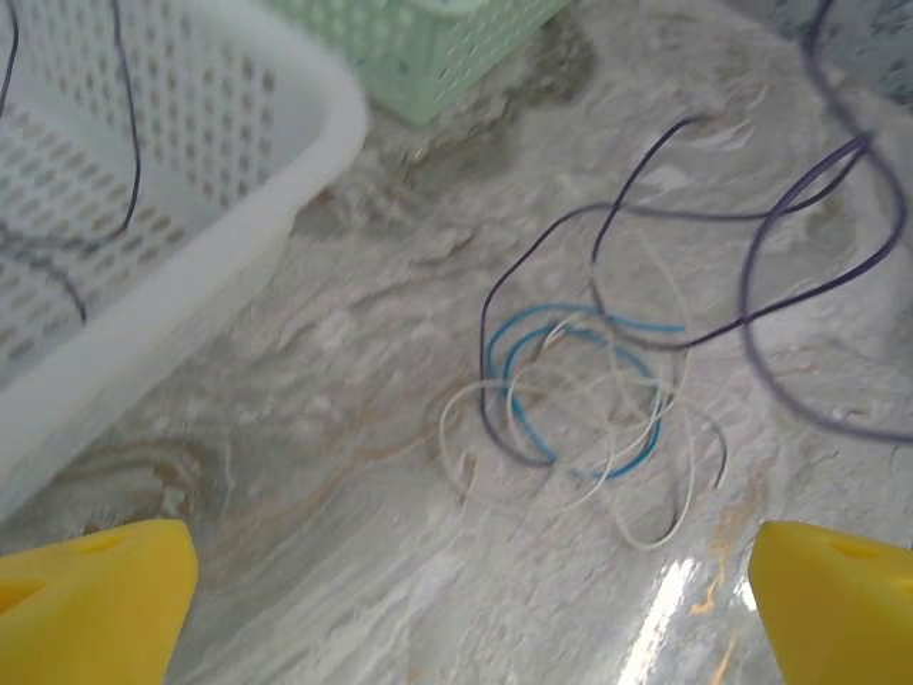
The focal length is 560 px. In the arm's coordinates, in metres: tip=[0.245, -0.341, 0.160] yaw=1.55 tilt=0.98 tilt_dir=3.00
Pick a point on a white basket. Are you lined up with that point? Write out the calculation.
White basket: pixel (251, 117)
Spot straight below the gripper: (404, 615)
Offset right in the picture ≈ -0.077 m
Offset up in the picture ≈ 0.169 m
Picture right, in the arm's axes = (cos(yaw), sin(yaw)) = (cos(1.55), sin(1.55)) = (0.021, 1.000)
Picture up, in the arm's axes = (-sin(yaw), cos(yaw)) = (-1.000, 0.021)
Move = offset right × picture right + offset up × picture up = -0.077 × (0.021, 1.000) + 0.169 × (-1.000, 0.021) = (-0.171, -0.073) m
New position = tip + move = (0.245, -0.341) + (-0.171, -0.073) = (0.074, -0.414) m
Distance to move = √((-0.171)² + (-0.073)²) = 0.186 m
Lined up (within 0.02 m)? 0.186 ≥ 0.02, so no
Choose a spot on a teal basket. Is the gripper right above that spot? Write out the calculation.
Teal basket: pixel (420, 53)
Spot straight below the gripper: (404, 615)
Offset right in the picture ≈ -0.012 m (measured parallel to the ground, though from here the point appears right of the landing spot)
Offset up in the picture ≈ 0.254 m
Picture right, in the arm's axes = (cos(yaw), sin(yaw)) = (cos(1.55), sin(1.55)) = (0.021, 1.000)
Picture up, in the arm's axes = (-sin(yaw), cos(yaw)) = (-1.000, 0.021)
Move = offset right × picture right + offset up × picture up = -0.012 × (0.021, 1.000) + 0.254 × (-1.000, 0.021) = (-0.254, -0.007) m
New position = tip + move = (0.245, -0.341) + (-0.254, -0.007) = (-0.009, -0.348) m
Distance to move = √((-0.254)² + (-0.007)²) = 0.254 m
Lined up (within 0.02 m)? 0.254 ≥ 0.02, so no
